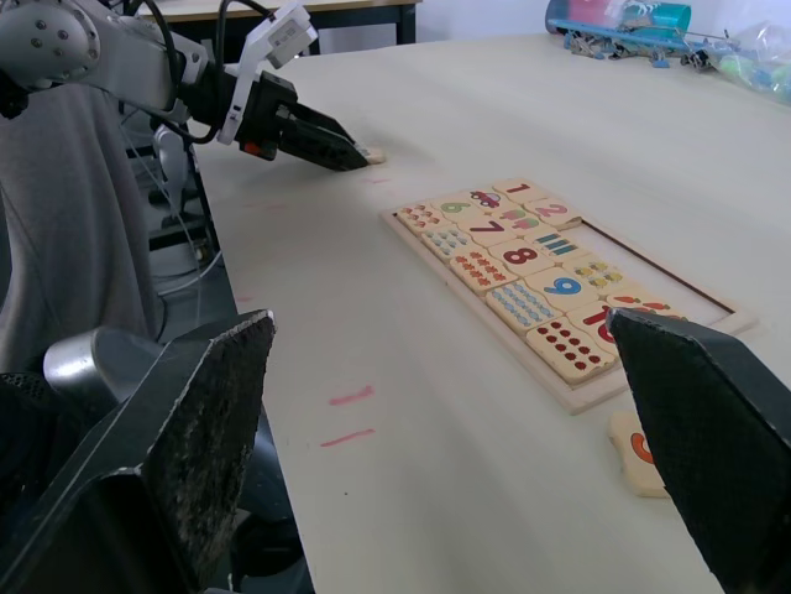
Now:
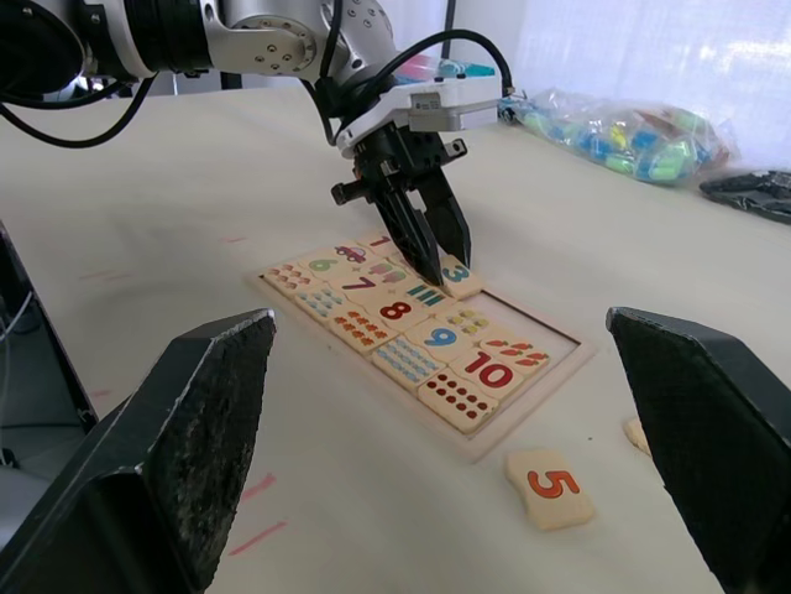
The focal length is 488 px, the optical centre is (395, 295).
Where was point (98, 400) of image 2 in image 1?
[241, 305]
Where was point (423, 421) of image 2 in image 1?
[526, 364]
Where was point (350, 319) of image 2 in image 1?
[471, 260]
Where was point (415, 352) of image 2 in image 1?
[532, 297]
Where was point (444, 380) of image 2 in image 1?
[557, 328]
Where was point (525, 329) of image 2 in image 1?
[666, 289]
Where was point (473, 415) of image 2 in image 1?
[582, 366]
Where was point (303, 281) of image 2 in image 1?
[432, 221]
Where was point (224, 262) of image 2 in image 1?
[362, 200]
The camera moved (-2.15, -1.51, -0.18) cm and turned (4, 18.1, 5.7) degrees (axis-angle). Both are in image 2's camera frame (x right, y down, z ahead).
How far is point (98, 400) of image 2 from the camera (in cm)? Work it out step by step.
In image 1: (241, 305)
Lens distortion: small
With the camera's turn undone = (241, 305) rotated by (-4, -18.1, -5.7) degrees = (48, 371)
Parallax in x = 48 − 98 = -50 px
Pixels from centre = 48 − 395 = -347 px
Depth = (focal length × move right − pixels from centre × move ahead) ÷ parallax = (488 × (-2.15) − (-347) × (-0.18)) ÷ (-50) = (-1049.2 − 62.46) ÷ (-50) = -1111.66 ÷ (-50) = 22.2 cm
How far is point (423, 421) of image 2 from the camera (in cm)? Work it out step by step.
In image 1: (526, 364)
Lens distortion: small
With the camera's turn undone = (526, 364) rotated by (-4, -18.1, -5.7) degrees = (377, 391)
Parallax in x = 377 − 423 = -46 px
Pixels from centre = 377 − 395 = -18 px
Depth = (focal length × move right − pixels from centre × move ahead) ÷ parallax = (488 × (-2.15) − (-18) × (-0.18)) ÷ (-46) = (-1049.2 − 3.24) ÷ (-46) = -1052.44 ÷ (-46) = 22.9 cm
